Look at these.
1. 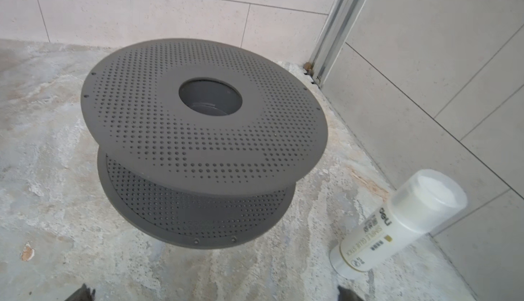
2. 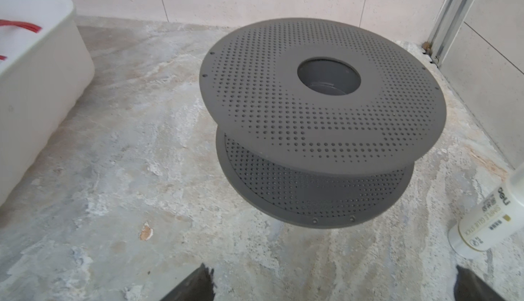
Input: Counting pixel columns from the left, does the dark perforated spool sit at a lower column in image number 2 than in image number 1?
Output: no
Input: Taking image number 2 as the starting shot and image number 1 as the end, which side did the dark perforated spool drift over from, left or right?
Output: right
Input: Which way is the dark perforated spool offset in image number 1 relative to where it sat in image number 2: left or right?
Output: left
